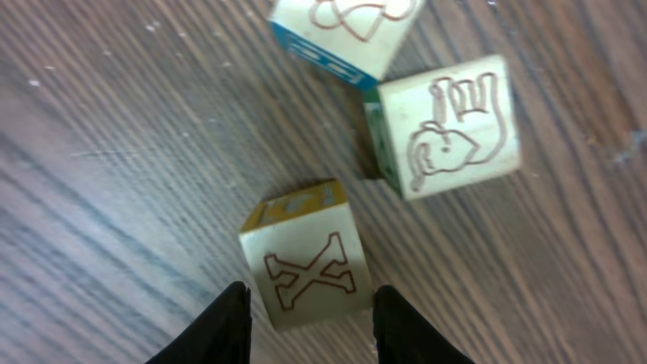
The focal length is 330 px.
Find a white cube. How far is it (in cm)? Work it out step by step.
Location: (439, 112)
Edges: (431, 72), (460, 185)
Span in pixels = √((460 - 431)² + (185 - 72)²) = 117 px
Physical span ≈ 2.9 cm
Depth = focal length · physical span / span in pixels = 330 · 2.9 / 117 = 8.2 cm
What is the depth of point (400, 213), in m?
0.115
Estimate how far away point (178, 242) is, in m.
0.115
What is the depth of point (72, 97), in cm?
10.4
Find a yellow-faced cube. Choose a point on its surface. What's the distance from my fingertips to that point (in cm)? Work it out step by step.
Where the fingertips would meet: pixel (319, 300), depth ≈ 9.5 cm
Yellow-faced cube: pixel (299, 237), depth ≈ 8.7 cm
Ahead = object depth - fingertip depth = 8.7 - 9.5 = -0.8 cm
Right of the fingertips ≈ -0.5 cm
Down from the fingertips ≈ -2.0 cm
Total distance = √(ahead² + right² + down²) = √((-0.8)² + (-0.5)² + (-2.0)²) = 2.2 cm
